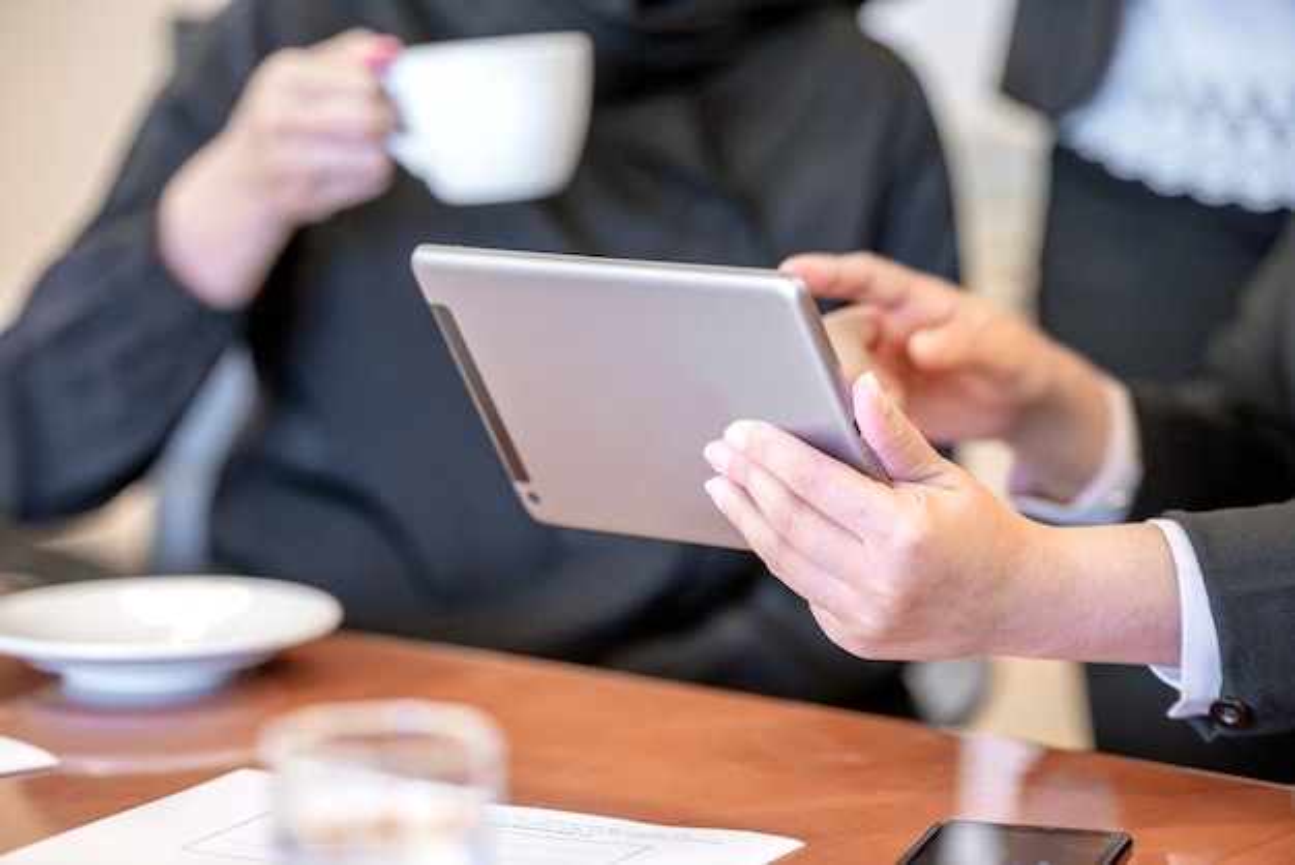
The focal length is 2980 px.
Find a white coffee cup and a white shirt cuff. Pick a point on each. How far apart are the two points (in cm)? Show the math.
White coffee cup: at (493, 114), depth ≈ 141.5 cm
White shirt cuff: at (1194, 632), depth ≈ 120.8 cm
Gap across the image ≈ 37.5 cm
Depth gap = 141.5 - 120.8 = 20.7 cm
Straight-line distance = sqrt(gap across the image^2 + depth gap^2) = sqrt(37.5^2 + 20.7^2) = 42.8 cm
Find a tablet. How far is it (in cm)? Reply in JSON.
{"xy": [631, 377], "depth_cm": 121.0}
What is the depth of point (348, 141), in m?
1.448
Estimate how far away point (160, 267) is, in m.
1.589
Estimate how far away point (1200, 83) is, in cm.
179.4
